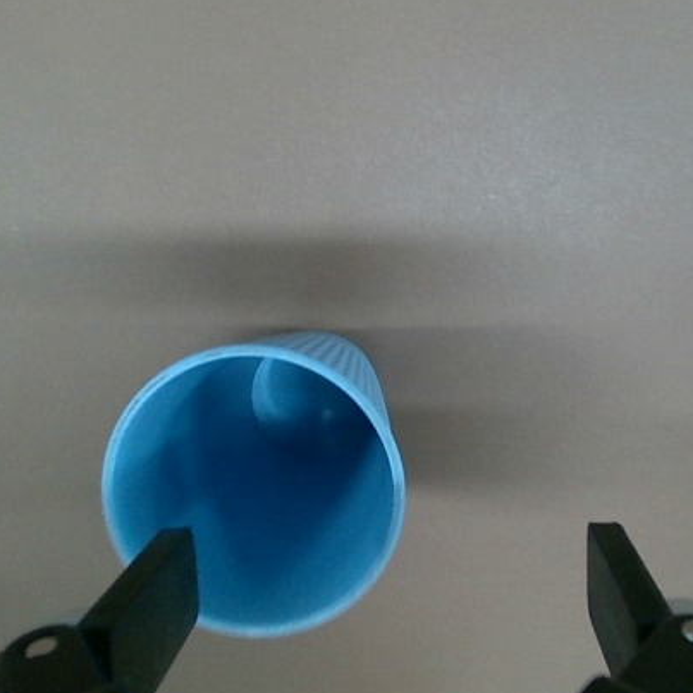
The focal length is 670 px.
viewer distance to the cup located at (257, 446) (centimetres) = 28
